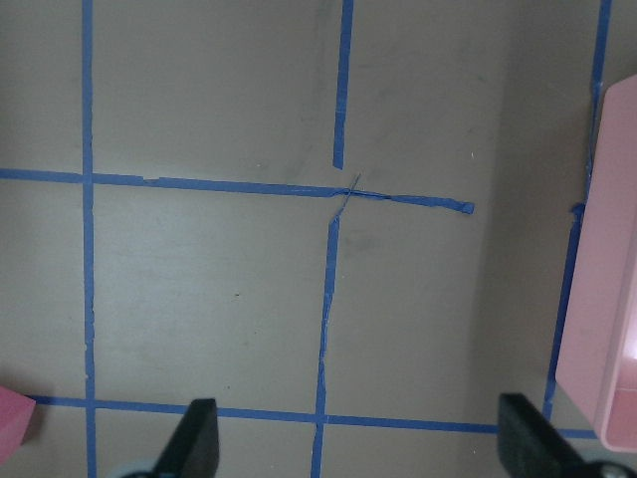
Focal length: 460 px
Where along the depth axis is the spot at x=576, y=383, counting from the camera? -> 42.5 centimetres
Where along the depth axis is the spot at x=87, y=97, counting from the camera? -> 43.5 centimetres
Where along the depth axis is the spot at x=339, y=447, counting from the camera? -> 49.0 centimetres
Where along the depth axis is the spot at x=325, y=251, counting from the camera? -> 45.7 centimetres
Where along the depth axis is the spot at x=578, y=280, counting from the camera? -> 44.4 centimetres
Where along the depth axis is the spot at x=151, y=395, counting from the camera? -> 48.3 centimetres
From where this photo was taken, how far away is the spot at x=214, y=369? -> 47.8 centimetres
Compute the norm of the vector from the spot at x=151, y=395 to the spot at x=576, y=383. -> 41.8 centimetres
